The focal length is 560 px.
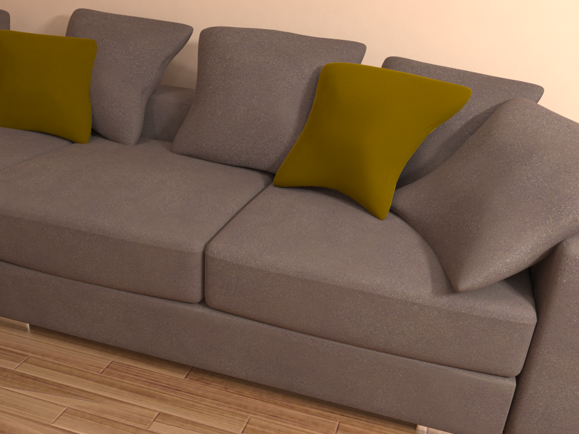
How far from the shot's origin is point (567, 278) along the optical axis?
58.6 inches

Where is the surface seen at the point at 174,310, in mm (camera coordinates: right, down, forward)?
(-393, 318, 1922)

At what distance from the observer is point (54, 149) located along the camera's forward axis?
2.58 metres

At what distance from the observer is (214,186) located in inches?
87.0

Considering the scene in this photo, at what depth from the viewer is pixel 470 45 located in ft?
8.78

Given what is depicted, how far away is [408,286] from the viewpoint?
64.8 inches

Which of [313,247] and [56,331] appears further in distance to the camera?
[56,331]

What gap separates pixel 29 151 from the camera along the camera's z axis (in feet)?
8.09

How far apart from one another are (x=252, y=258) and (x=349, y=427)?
65 centimetres

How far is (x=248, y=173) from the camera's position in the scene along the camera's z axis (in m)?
2.42

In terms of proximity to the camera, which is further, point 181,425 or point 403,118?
point 403,118

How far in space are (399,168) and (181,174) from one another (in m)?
0.87

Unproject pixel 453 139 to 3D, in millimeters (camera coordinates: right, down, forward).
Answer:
(617, -292, 2111)

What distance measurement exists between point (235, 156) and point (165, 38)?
0.74 meters

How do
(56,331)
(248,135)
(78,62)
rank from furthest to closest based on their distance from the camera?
1. (78,62)
2. (248,135)
3. (56,331)

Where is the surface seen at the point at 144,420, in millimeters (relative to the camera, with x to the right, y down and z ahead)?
(-469, 658, 1821)

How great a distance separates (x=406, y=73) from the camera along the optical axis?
213cm

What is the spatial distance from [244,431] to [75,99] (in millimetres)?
1708

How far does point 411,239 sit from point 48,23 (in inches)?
102

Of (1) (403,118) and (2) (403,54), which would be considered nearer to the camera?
(1) (403,118)

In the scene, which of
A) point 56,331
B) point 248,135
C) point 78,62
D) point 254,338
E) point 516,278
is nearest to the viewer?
point 516,278

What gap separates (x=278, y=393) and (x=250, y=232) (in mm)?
587

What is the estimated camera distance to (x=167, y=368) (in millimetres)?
2061
